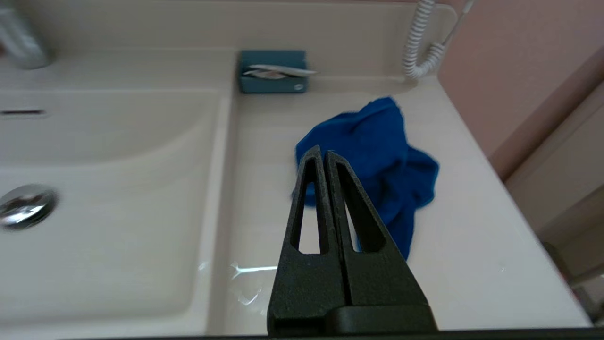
The surface at (119, 191) is more remote from the camera than the surface at (172, 237) by seventy-eight millimetres.
The surface at (432, 104) sits five hundred thirty-two millimetres from the camera.
Looking at the surface at (457, 208) and the surface at (431, 120), the camera sits closer to the surface at (457, 208).
The real-world distance between the surface at (457, 208) and the surface at (431, 120) is approximately one hundred seventy-four millimetres.
